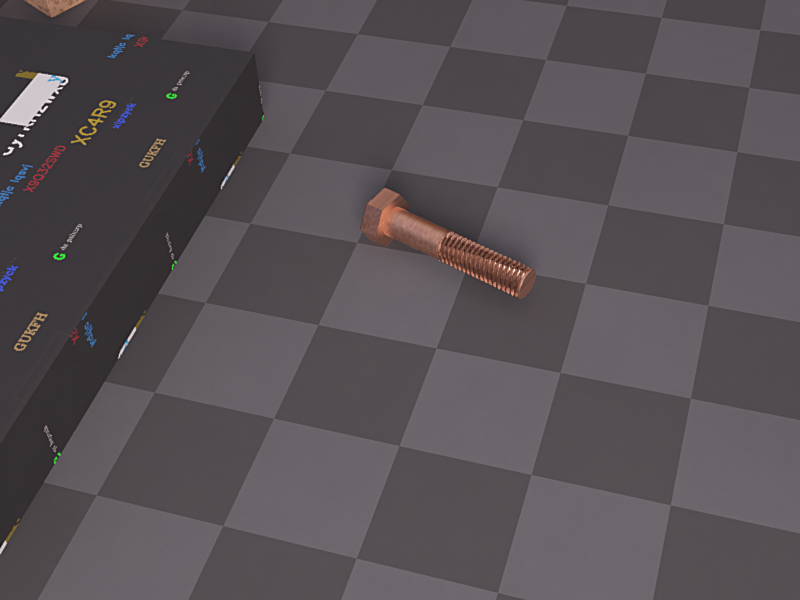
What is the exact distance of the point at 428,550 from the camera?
25.2 centimetres

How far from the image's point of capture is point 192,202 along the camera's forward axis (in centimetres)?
31.6

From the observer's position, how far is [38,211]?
0.966ft

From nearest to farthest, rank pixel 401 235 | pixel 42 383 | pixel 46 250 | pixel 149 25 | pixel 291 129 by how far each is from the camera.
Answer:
pixel 42 383
pixel 46 250
pixel 401 235
pixel 291 129
pixel 149 25

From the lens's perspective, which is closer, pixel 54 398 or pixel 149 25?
pixel 54 398

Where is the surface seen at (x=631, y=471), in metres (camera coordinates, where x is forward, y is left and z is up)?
(0.263, -0.049, -0.036)

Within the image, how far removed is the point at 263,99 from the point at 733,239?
0.458 ft

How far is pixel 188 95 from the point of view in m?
0.32

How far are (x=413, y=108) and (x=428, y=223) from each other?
0.06 meters

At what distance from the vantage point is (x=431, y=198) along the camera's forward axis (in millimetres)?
326

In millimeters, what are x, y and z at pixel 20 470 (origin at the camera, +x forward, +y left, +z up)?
(257, 79, -35)

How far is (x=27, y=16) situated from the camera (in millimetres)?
396

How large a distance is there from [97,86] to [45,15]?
0.08 meters

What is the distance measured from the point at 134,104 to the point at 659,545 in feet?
0.57

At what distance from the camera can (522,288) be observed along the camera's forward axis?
0.959ft

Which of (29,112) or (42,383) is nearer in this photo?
(42,383)

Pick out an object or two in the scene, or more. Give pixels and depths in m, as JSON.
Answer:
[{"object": "bolt", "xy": [442, 244], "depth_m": 0.301}]

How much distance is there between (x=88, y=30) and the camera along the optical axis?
0.35m
